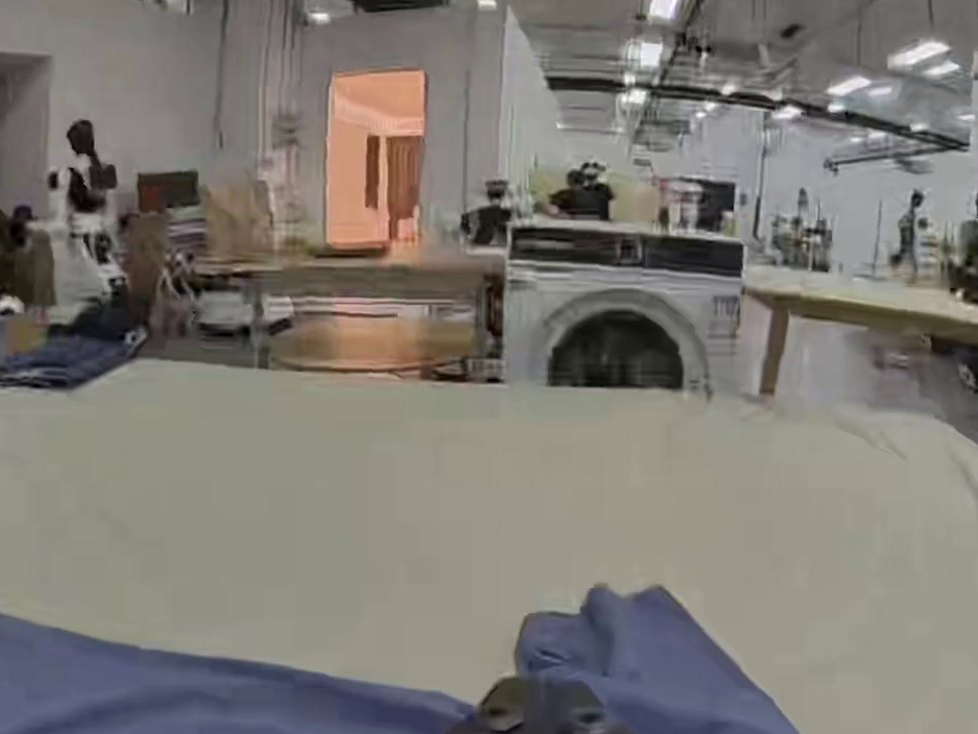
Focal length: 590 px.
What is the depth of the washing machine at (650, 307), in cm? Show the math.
Real size ≈ 57.1 cm
Endpoints: (506, 299), (739, 312)
Size in pixels = sqrt((739 - 506)^2 + (312 - 299)^2) = 233 px
Distance = focal length * real size / size in pixels = 590 * 57.1 / 233 = 144.6 cm
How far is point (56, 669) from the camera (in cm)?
30.9
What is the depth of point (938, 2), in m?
5.010
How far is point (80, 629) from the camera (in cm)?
36.9
